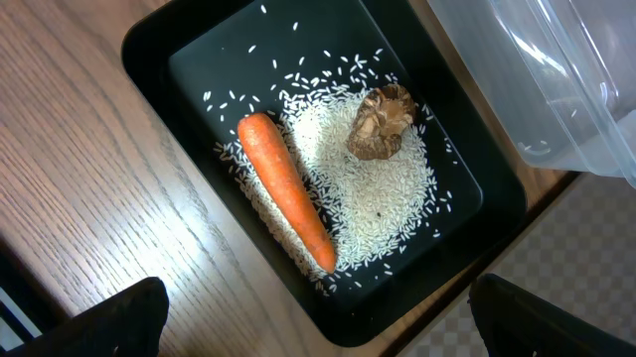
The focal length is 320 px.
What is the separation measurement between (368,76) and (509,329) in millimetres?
220

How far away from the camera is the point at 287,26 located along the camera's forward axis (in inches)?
9.98

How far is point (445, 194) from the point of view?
0.910ft

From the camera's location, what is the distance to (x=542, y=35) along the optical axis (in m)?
0.189

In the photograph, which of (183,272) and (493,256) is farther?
(493,256)

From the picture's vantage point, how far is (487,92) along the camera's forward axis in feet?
0.886

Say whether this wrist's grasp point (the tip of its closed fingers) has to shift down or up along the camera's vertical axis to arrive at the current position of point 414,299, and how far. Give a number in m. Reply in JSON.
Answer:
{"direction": "down", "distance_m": 0.059}

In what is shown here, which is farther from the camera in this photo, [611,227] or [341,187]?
[611,227]

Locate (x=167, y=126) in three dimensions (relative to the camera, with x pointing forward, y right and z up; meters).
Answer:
(0.218, -0.104, 0.036)

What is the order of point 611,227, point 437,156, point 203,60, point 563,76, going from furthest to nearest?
point 611,227 → point 437,156 → point 203,60 → point 563,76

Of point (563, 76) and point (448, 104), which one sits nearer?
point (563, 76)

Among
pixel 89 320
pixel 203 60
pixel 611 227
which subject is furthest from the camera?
pixel 611 227

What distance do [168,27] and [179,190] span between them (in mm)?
119

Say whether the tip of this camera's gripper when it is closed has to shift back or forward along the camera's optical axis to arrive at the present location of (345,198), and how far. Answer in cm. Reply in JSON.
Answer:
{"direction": "forward", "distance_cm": 17.0}

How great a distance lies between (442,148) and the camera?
0.901 ft

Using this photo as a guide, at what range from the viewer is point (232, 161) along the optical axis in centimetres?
25.3

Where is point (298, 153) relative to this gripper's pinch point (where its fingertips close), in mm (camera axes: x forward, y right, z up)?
(163, -17, 54)

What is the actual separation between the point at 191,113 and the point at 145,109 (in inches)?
1.37

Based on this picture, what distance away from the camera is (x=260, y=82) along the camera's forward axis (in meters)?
0.253

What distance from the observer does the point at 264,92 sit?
0.254 meters

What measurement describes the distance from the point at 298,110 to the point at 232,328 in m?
0.187

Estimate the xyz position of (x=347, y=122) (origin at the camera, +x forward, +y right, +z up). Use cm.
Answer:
(26.1, 2.1, 4.6)

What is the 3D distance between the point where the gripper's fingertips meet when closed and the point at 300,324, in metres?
0.198

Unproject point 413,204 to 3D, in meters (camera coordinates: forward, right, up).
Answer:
(0.273, 0.079, -0.022)

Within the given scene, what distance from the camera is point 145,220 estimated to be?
252 millimetres

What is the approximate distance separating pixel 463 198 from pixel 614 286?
17.7 centimetres

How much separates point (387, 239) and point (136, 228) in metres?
0.202
